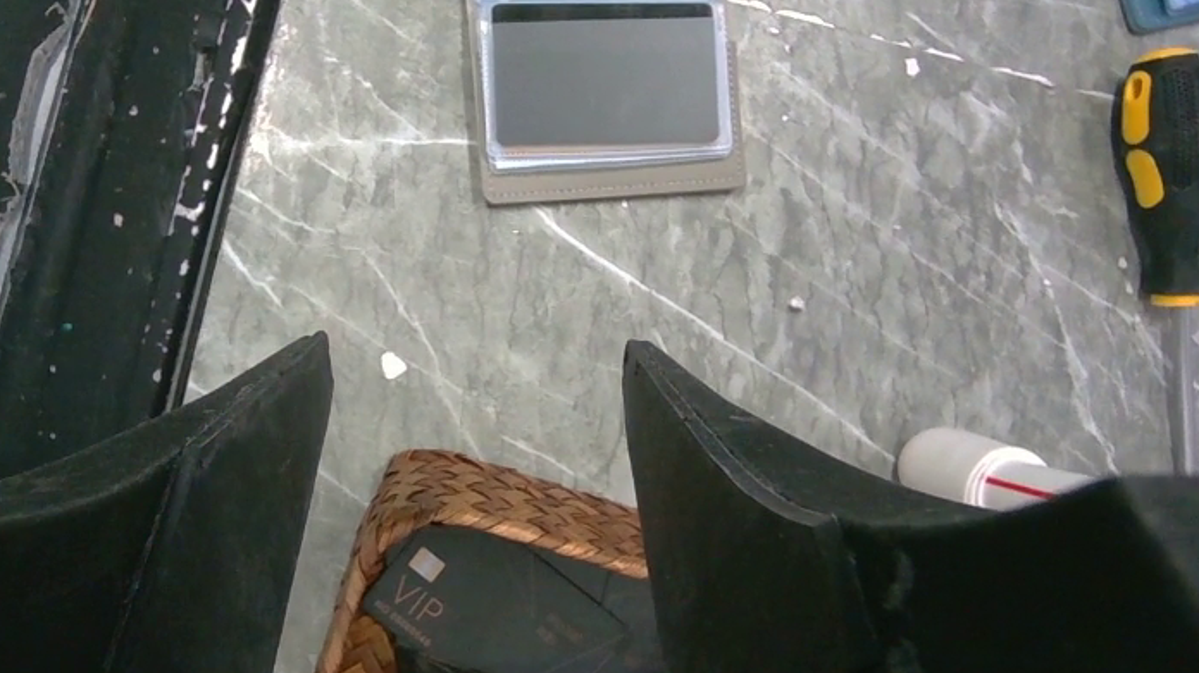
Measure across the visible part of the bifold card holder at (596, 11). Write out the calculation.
True size ~ 10.3 cm
Edge pixels: (469, 31), (723, 14)
Size in pixels = sqrt((723 - 469)**2 + (31 - 14)**2) = 255 px
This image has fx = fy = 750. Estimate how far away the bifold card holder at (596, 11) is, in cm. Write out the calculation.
Distance = focal length * true size / size in pixels = 750 * 10.3 / 255 = 30.3 cm
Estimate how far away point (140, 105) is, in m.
0.278
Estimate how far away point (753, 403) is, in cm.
29.3
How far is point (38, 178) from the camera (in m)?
0.272
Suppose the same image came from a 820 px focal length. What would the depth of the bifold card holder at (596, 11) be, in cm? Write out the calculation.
Distance = focal length * true size / size in pixels = 820 * 10.3 / 255 = 33.1 cm
